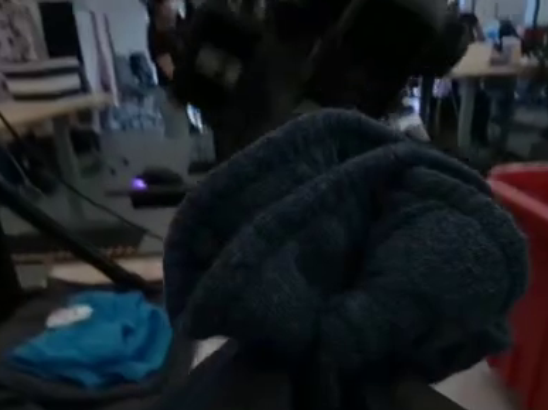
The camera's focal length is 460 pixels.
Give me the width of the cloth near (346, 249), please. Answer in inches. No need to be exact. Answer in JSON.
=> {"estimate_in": 3}
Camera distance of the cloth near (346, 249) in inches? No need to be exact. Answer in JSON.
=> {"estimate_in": 4}
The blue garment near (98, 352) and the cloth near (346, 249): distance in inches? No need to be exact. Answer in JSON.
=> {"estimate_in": 18}
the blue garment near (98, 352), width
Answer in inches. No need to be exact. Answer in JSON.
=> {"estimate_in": 6}
